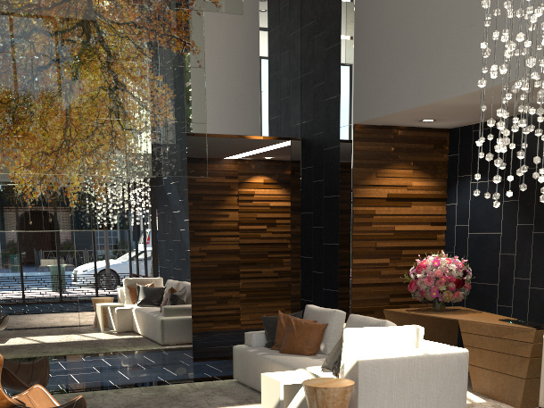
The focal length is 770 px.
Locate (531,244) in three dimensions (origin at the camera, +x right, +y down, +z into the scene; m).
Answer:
(2.71, 0.42, 8.21)

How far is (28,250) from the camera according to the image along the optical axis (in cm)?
899

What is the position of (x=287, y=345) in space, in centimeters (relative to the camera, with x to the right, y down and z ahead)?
(16, 139, 761)

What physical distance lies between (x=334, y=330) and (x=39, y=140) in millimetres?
3562

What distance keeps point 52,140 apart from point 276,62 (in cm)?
325

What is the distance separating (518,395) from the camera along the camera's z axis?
6.94 meters

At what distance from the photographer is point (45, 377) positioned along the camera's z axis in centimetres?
680

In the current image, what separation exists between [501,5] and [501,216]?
8.29ft

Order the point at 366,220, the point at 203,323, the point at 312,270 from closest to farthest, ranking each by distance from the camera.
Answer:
1. the point at 366,220
2. the point at 312,270
3. the point at 203,323

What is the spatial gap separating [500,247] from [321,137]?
8.52 feet

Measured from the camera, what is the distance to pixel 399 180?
9.36 metres

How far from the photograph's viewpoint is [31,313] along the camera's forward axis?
896cm

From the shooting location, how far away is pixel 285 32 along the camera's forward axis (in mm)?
10363

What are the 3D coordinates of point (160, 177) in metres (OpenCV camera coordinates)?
(-1.35, -0.30, 9.64)

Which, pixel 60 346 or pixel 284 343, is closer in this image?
pixel 284 343

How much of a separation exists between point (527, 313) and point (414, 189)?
6.85 feet

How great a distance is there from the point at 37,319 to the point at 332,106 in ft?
14.0

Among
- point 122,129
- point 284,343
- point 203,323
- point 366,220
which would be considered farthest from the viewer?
point 203,323

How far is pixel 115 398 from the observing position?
294 inches

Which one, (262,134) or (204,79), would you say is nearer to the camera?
(204,79)

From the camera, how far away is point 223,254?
13026mm

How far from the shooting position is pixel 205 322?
12.8 m

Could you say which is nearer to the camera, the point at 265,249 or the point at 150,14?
the point at 150,14
